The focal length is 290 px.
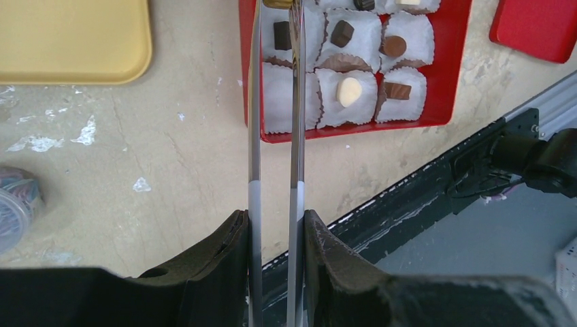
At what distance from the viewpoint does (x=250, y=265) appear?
0.122 meters

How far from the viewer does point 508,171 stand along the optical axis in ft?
1.541

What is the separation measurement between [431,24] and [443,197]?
276 millimetres

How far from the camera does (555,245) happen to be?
0.699 m

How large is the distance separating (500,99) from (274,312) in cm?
49.6

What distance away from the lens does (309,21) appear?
0.309 meters

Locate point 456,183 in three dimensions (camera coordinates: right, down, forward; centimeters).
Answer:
(27.3, 2.9, 48.6)

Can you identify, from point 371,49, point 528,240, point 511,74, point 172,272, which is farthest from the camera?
point 528,240

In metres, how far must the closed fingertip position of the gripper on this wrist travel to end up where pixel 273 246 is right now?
0.266

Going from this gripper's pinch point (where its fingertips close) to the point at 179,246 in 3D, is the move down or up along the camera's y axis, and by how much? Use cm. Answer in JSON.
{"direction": "down", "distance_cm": 7.1}

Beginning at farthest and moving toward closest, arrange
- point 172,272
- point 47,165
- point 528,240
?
1. point 528,240
2. point 47,165
3. point 172,272

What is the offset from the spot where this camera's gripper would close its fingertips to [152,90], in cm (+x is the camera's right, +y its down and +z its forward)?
(-13.1, -9.9, 13.7)

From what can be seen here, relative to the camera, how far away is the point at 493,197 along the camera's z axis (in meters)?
0.542

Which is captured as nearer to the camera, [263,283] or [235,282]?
[235,282]

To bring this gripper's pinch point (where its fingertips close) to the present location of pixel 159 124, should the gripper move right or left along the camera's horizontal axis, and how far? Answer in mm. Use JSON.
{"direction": "left", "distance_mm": 129}

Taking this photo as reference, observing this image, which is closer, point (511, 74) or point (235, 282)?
point (235, 282)

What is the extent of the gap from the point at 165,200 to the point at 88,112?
11.5cm

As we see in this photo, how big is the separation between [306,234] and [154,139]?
0.247 metres

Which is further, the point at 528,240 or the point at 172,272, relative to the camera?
the point at 528,240

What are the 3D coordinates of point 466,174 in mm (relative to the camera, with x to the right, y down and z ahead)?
(288, 13, 482)

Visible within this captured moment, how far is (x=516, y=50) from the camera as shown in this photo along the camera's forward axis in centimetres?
45.8

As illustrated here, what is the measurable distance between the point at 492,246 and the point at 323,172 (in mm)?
450

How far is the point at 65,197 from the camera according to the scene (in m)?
0.286

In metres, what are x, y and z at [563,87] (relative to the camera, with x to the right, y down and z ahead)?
(0.494, -0.144, 0.530)

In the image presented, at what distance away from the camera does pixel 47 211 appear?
0.930 feet

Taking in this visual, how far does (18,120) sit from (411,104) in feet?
1.388

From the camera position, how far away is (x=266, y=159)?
0.355m
